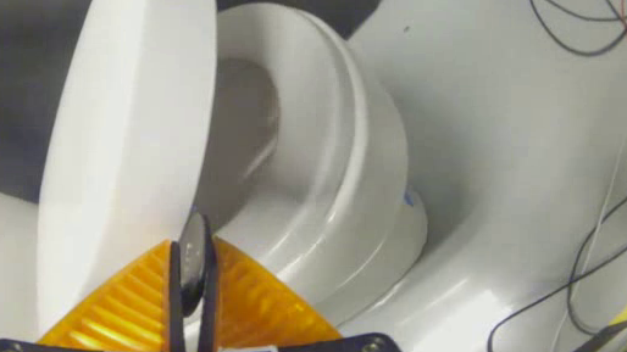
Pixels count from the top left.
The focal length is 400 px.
| the point at column 290, row 55 camera depth | 29.9 cm |
| the point at column 450, row 155 distance from lens | 64.8 cm |
| foreground pick, the point at column 218, row 341 vs the point at column 417, row 52 | The point at column 218, row 341 |
| lens-to-point at column 114, row 303 distance | 9.9 cm |
| the point at column 60, row 4 range from camera | 50.6 cm |
| est. distance the point at column 450, row 155 to the point at column 60, row 4 | 72.2 cm |
| the point at column 466, row 305 range from camera | 55.0 cm |
